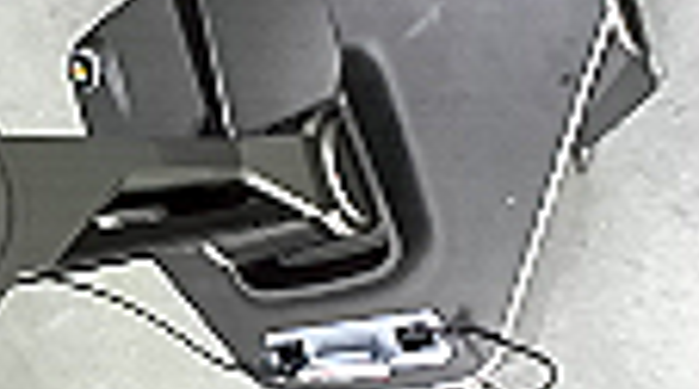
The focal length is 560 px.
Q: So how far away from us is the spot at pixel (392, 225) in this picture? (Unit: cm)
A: around 52.4 centimeters
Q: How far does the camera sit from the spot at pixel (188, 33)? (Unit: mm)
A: around 667 millimeters
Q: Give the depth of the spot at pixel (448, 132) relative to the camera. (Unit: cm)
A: around 51.2 centimeters
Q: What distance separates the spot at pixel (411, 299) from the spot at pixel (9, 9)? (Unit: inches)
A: around 44.5 inches
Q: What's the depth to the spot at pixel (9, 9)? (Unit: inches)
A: around 45.6 inches
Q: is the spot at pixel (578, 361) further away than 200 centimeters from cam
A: no
